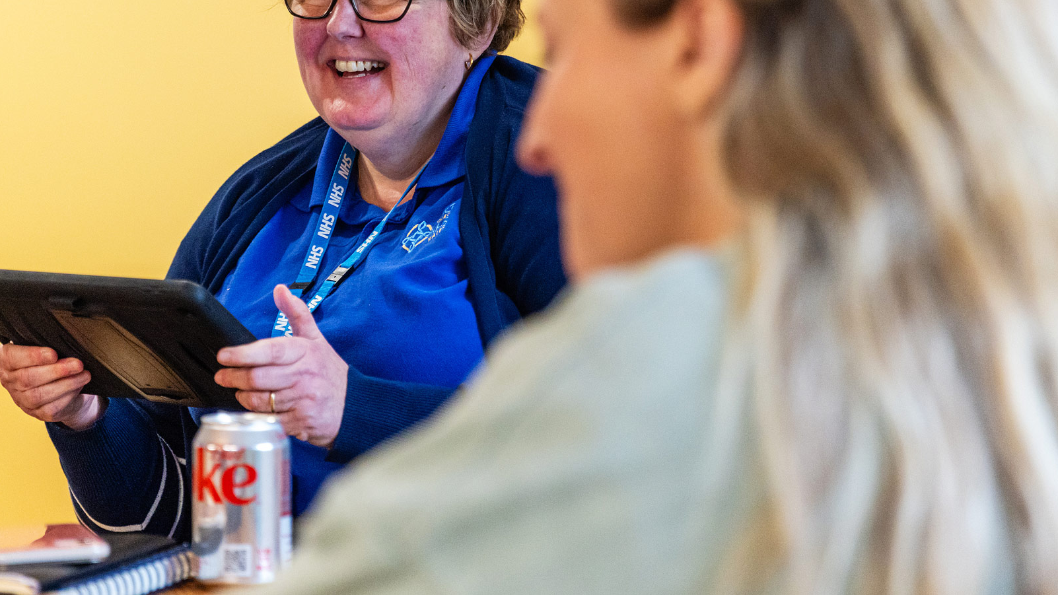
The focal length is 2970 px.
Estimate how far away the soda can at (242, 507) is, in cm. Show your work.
Endpoints: (240, 412), (243, 583)
Physical span ≈ 11.5 cm
Apparent span = sqrt((243 - 240)^2 + (583 - 412)^2) = 171 px
Distance = focal length * physical span / apparent span = 2970 * 11.5 / 171 = 199.7 cm
